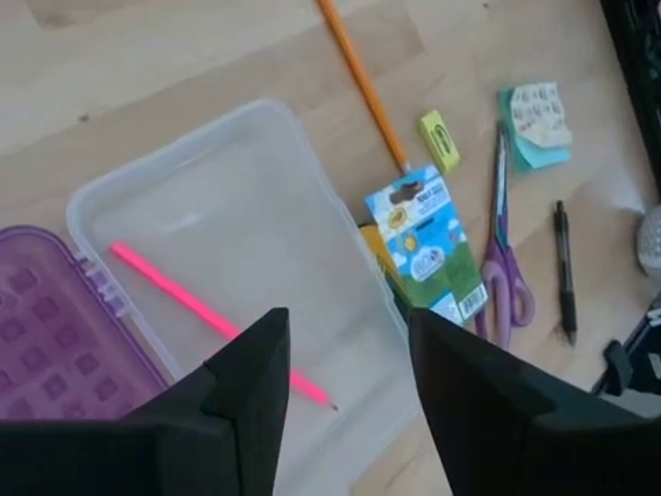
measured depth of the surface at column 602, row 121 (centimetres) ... 49
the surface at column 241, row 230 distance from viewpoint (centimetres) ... 27
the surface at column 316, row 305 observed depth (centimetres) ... 29
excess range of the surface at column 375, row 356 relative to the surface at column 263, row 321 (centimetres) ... 22
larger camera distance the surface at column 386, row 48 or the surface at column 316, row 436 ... surface at column 386, row 48
